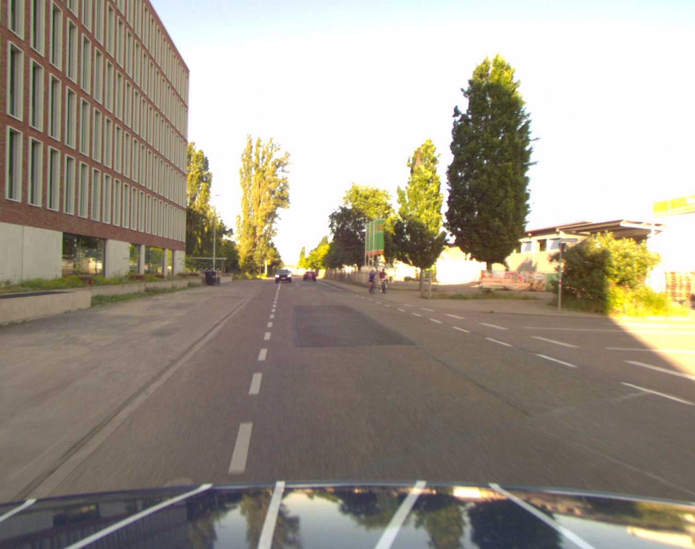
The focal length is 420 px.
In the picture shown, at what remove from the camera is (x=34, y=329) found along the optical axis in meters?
9.54

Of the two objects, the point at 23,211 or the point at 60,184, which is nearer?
the point at 23,211

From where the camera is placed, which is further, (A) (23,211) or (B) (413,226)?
(B) (413,226)

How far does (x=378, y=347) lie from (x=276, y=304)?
1060cm

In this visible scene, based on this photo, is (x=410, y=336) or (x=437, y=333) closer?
(x=410, y=336)

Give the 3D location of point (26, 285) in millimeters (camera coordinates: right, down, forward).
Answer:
(-12026, 405, 13794)

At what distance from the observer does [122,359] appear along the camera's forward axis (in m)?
6.96

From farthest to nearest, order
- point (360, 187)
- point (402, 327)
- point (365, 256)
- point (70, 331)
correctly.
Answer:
1. point (360, 187)
2. point (365, 256)
3. point (402, 327)
4. point (70, 331)

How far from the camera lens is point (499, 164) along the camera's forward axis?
2563 centimetres

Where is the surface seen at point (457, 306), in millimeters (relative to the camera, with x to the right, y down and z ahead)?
(5641, 1746, 23651)

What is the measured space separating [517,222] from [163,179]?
2626 cm

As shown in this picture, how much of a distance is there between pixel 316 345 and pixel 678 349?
925cm

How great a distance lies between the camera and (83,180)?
20562mm

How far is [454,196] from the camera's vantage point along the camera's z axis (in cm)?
2618

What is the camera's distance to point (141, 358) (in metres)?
7.16

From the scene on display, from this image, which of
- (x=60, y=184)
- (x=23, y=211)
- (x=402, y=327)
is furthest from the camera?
(x=60, y=184)

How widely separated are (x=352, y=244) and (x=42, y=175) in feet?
123

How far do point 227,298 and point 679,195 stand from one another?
1354 inches

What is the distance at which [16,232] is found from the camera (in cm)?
1519

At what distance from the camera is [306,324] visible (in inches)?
485

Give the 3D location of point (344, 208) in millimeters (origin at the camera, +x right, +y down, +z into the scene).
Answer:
(-849, -8262, 52429)

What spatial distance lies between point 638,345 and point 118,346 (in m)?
13.2

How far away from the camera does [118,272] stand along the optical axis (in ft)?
80.8
